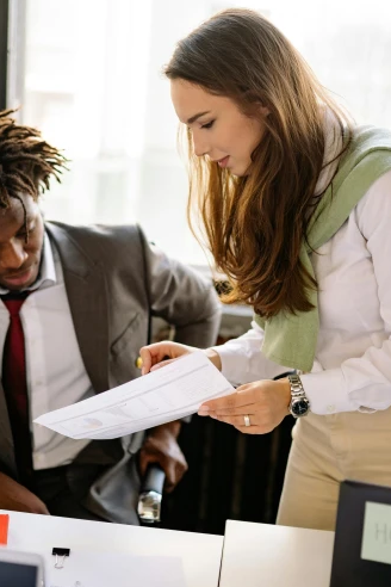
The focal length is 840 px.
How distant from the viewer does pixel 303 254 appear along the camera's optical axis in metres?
1.42

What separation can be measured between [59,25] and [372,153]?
4.52 ft

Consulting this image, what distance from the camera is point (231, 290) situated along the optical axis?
163cm

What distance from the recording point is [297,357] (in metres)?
1.44

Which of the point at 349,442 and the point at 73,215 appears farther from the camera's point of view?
the point at 73,215

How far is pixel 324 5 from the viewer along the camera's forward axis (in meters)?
2.27

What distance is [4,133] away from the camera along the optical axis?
1922 mm

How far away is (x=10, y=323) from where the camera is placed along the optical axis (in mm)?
1924

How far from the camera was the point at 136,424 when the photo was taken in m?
1.40

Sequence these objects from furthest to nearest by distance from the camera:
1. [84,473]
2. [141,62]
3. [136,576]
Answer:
[141,62] → [84,473] → [136,576]

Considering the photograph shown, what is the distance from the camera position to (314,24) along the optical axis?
7.49ft

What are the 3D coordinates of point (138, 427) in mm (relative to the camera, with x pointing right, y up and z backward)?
(-95, -225, -1408)

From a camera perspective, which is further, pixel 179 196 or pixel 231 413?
pixel 179 196

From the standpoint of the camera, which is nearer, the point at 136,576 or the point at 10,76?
the point at 136,576

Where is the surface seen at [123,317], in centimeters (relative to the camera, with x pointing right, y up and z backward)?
(-17, -6, -196)

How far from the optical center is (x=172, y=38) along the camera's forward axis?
7.80 feet

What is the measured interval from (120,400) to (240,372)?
0.35 metres

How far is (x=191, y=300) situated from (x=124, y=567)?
88 centimetres

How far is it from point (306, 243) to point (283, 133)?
190 mm

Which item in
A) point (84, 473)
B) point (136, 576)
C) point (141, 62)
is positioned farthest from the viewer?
point (141, 62)

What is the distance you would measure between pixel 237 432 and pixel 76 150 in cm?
96

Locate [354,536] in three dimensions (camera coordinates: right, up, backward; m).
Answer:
(0.21, -0.32, -1.13)

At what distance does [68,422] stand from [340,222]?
1.81 feet
